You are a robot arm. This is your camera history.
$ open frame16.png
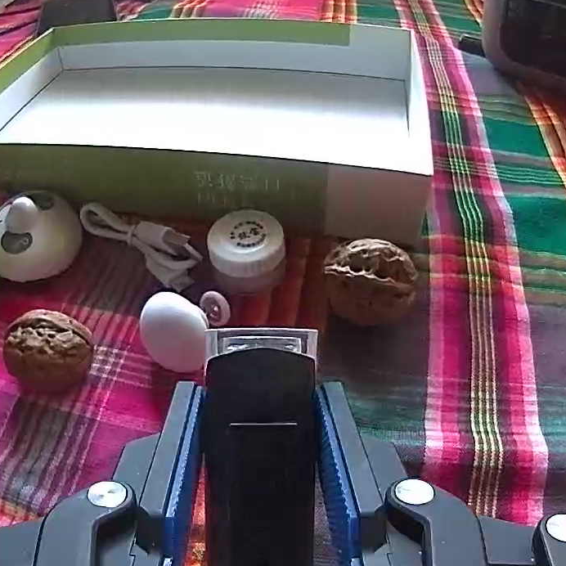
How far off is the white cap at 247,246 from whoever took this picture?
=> I'd say 17.2 centimetres.
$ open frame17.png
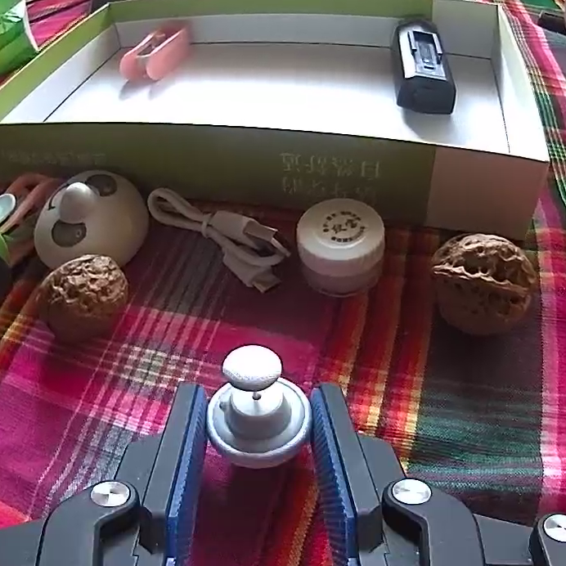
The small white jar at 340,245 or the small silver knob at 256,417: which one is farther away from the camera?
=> That would be the small white jar.
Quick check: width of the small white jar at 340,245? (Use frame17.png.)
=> 2.6 centimetres, roughly.
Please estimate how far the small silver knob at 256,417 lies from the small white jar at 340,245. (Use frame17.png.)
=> Somewhere around 6.0 centimetres.
